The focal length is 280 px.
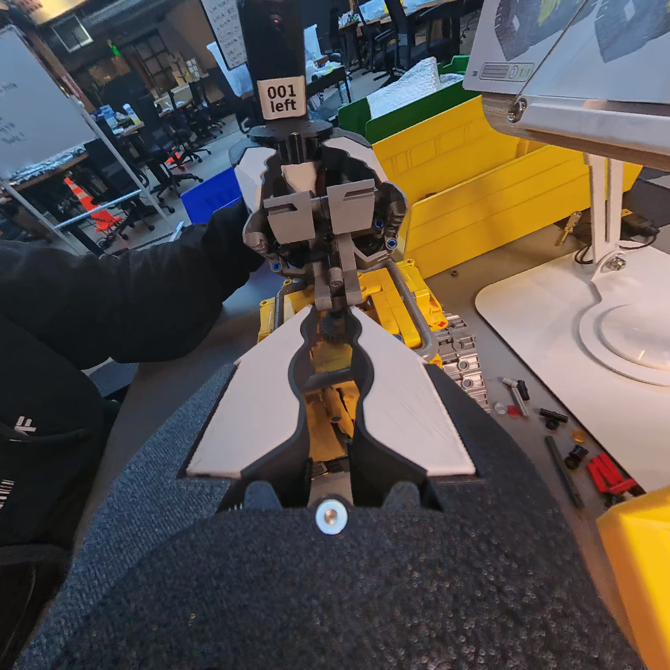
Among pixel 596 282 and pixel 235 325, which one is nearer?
pixel 596 282

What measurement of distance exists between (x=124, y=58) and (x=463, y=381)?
730.9 centimetres

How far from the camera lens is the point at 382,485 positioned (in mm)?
75

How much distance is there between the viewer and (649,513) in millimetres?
117

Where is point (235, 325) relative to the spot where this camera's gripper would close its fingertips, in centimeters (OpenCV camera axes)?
(-14.2, 0.0, 24.9)

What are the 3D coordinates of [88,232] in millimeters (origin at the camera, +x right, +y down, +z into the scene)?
(-3022, -1253, 3450)

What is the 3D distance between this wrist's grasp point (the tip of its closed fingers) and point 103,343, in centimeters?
35.5

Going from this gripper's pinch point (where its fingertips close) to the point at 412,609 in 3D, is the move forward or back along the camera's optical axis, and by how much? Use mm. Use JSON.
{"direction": "back", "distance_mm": 111}

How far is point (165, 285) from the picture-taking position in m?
0.351

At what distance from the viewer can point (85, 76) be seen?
14.516 ft

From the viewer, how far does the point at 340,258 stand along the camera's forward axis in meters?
0.151

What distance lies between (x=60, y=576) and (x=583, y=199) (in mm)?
631

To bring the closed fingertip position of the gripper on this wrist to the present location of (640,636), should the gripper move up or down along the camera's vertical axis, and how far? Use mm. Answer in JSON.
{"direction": "down", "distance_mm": 138}

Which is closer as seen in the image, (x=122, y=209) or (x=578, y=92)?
(x=578, y=92)

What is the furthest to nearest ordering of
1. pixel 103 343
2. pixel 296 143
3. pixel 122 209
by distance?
pixel 122 209, pixel 103 343, pixel 296 143

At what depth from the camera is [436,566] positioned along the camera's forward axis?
0.149 feet

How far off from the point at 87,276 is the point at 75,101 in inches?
112.00

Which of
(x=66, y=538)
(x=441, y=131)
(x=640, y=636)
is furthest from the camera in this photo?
(x=441, y=131)

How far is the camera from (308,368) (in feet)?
0.348

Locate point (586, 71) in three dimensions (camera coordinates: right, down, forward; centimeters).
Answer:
(12.7, -13.3, 14.2)

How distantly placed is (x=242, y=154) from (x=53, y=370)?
30.3 centimetres

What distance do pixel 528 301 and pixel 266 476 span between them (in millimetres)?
296

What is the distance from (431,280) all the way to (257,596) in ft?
1.107

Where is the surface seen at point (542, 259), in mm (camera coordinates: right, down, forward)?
(224, -82, 304)

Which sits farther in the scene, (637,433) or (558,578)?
(637,433)

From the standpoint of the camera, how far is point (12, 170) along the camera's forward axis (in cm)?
219.8

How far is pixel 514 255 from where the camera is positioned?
0.321 m
